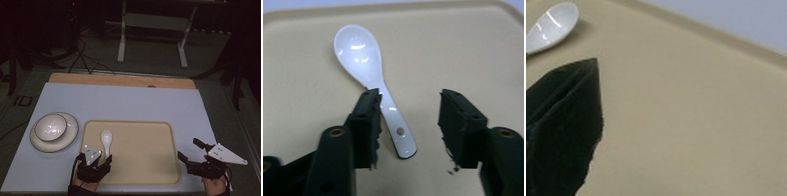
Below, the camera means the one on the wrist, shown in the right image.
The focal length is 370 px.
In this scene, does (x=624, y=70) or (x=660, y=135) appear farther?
(x=624, y=70)

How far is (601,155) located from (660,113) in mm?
52

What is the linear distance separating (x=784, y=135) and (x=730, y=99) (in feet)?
0.170

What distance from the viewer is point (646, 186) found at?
0.789 ft

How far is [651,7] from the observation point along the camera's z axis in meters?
0.382

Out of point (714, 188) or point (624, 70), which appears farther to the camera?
point (624, 70)

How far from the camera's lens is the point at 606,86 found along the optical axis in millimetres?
314

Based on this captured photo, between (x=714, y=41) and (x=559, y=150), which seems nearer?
(x=559, y=150)

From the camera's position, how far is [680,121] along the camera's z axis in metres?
0.275

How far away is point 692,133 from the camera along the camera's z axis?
10.46 inches

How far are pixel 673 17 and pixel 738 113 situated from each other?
0.453 feet

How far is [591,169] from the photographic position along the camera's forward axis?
0.841 feet

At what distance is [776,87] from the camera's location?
286mm

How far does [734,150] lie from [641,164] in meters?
0.063

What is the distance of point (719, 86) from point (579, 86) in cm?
22.3

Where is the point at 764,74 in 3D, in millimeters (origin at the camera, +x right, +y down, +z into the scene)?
(90, -20, 300)

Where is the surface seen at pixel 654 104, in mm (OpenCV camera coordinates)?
(0, 5, 291)

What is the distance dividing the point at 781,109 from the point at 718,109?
0.047 metres

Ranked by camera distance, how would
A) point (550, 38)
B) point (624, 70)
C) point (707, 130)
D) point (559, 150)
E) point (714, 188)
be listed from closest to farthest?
point (559, 150), point (714, 188), point (707, 130), point (624, 70), point (550, 38)

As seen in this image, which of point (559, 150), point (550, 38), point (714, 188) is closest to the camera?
point (559, 150)

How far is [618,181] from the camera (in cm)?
24.6

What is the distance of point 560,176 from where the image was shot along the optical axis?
0.078 metres

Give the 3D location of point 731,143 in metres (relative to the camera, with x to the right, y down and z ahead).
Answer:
(0.052, 0.031, 0.254)
